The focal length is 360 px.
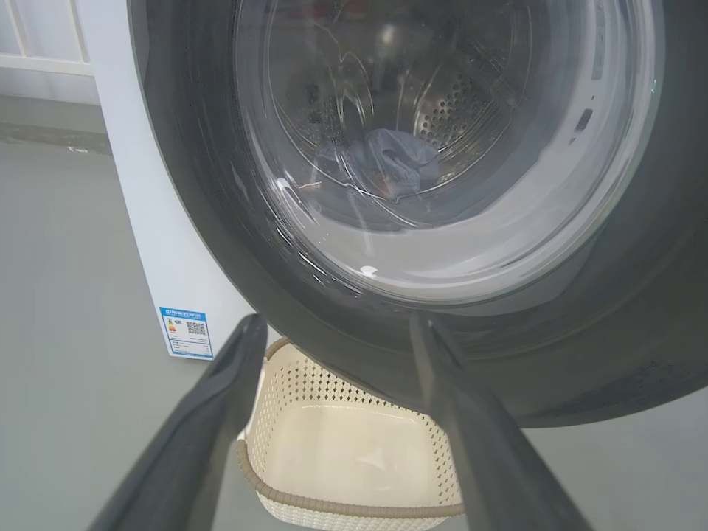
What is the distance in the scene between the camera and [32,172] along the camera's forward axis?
2.840 ft

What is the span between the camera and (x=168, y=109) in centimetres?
31.0

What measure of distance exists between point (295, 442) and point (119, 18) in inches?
21.04

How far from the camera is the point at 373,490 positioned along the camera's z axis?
1.596 ft

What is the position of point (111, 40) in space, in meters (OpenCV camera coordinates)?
(-0.215, -0.201, 0.303)

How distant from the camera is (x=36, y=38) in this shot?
35.62 inches

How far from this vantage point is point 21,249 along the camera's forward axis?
69.7cm

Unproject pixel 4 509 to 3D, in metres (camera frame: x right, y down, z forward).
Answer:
(-0.407, 0.286, 0.393)

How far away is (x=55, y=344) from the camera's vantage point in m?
0.572

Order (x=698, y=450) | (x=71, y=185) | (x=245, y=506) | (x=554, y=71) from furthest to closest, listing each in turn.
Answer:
(x=71, y=185) > (x=698, y=450) > (x=245, y=506) > (x=554, y=71)

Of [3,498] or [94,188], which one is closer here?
[3,498]

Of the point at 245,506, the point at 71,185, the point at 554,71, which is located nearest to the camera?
the point at 554,71

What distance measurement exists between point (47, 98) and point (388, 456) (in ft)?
4.446

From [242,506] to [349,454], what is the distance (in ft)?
0.508

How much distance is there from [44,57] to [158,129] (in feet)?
3.375

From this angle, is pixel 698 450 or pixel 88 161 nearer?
pixel 698 450

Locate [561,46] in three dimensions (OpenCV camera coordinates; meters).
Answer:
(0.194, -0.204, 0.326)

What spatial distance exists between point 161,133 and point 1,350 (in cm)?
51.4

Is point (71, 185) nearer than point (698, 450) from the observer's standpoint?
No

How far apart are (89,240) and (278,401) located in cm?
56.4

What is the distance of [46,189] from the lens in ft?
2.729

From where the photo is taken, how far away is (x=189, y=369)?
57.9 cm

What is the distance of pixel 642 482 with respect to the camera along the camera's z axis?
530mm
